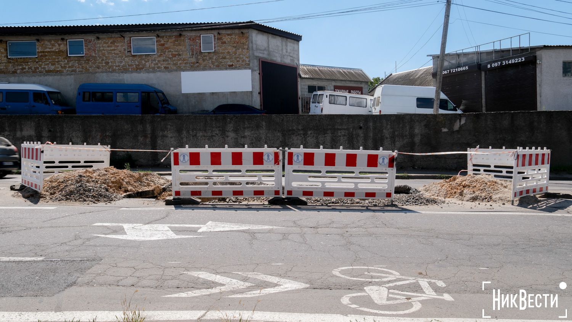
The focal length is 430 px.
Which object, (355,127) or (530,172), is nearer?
(530,172)

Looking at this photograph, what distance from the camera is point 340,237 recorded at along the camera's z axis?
20.9 feet

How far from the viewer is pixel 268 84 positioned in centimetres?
2836

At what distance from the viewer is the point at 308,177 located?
9.20 metres

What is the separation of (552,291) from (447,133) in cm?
1421

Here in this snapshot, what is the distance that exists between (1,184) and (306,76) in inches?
1253

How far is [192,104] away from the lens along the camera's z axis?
91.4 feet

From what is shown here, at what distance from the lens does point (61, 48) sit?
90.9 ft

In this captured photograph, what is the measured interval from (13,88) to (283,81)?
16232mm

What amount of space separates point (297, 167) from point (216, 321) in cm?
581

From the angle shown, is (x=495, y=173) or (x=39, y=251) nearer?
(x=39, y=251)

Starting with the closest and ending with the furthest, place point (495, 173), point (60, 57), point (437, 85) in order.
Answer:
point (495, 173) → point (437, 85) → point (60, 57)

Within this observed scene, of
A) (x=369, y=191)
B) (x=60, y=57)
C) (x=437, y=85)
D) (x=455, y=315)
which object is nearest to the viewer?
(x=455, y=315)

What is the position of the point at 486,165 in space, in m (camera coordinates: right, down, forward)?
(5.90, 0.13, 12.53)

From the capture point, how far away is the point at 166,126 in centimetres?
1792

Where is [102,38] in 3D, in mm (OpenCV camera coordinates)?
(-11859, -7881, 27531)

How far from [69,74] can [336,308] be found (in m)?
28.7

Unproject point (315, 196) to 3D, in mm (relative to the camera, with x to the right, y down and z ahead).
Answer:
(638, 757, 9195)

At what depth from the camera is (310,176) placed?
375 inches

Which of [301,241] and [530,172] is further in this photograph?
[530,172]

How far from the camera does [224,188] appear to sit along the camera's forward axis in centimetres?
921

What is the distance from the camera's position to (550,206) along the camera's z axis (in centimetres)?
920

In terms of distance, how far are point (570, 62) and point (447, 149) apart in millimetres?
16597
